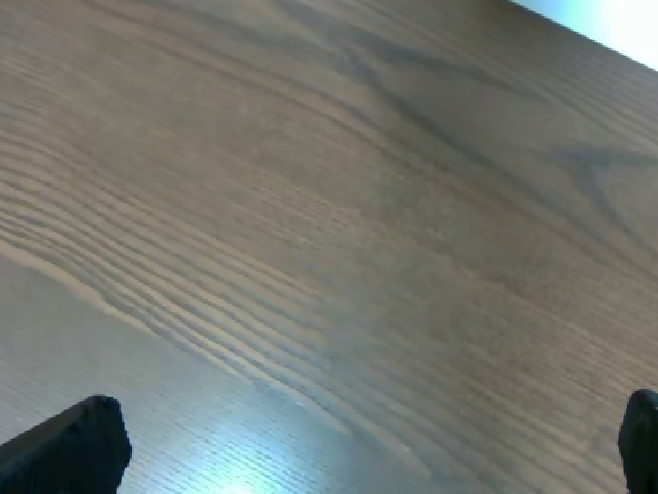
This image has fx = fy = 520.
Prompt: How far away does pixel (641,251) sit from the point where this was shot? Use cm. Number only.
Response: 38.1

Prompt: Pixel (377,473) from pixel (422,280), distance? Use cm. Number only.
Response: 13.9

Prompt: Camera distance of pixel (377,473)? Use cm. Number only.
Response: 36.6

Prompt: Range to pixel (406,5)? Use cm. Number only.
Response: 41.6

